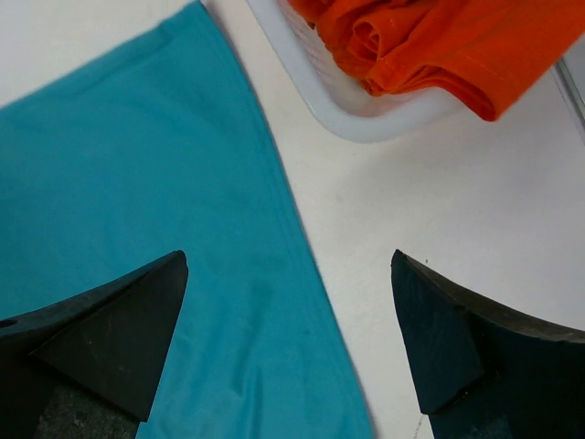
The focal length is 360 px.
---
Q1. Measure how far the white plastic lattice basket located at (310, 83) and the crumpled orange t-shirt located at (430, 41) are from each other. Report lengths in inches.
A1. 3.3 inches

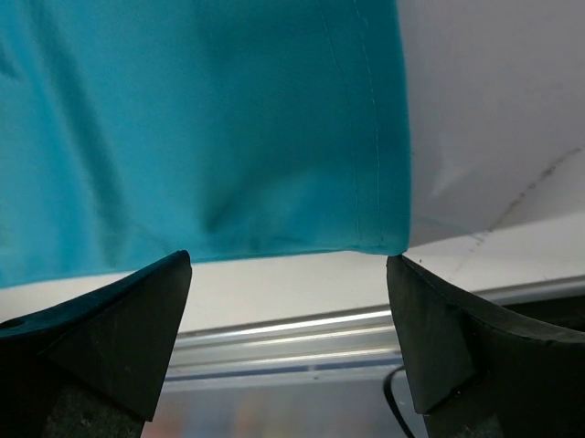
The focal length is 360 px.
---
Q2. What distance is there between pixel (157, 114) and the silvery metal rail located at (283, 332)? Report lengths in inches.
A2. 6.3 inches

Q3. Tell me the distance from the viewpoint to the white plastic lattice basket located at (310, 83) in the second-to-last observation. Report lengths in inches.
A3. 7.7 inches

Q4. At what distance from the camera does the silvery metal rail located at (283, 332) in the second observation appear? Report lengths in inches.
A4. 9.0 inches

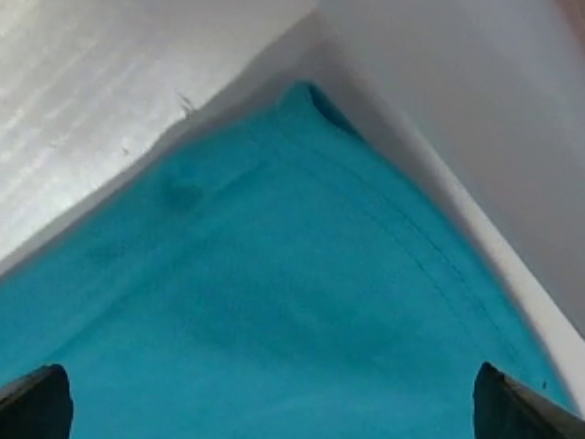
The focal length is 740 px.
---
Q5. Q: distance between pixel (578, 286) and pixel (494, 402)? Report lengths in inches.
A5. 3.6 inches

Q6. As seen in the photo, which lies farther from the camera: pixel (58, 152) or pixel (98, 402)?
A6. Pixel (98, 402)

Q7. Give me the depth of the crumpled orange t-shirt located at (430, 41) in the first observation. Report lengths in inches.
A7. 8.6 inches

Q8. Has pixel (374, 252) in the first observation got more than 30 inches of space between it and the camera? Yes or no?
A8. No

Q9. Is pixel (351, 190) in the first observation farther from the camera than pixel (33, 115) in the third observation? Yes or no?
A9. Yes

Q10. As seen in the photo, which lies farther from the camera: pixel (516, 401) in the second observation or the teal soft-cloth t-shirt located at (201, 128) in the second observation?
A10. The teal soft-cloth t-shirt located at (201, 128) in the second observation

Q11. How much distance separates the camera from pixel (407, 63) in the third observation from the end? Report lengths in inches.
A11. 8.6 inches

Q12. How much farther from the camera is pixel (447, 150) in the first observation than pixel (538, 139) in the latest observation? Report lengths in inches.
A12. 4.5 inches

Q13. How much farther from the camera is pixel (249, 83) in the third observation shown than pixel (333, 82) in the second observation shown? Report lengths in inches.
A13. 2.5 inches

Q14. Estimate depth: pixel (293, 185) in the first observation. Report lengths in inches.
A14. 12.3 inches

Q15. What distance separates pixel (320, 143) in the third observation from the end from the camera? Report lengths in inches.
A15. 12.0 inches

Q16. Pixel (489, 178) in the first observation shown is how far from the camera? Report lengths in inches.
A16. 11.7 inches

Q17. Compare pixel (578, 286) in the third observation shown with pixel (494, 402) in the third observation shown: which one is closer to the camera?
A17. Pixel (494, 402) in the third observation shown

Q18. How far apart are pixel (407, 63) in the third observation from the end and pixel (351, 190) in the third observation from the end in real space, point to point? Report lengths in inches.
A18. 4.6 inches

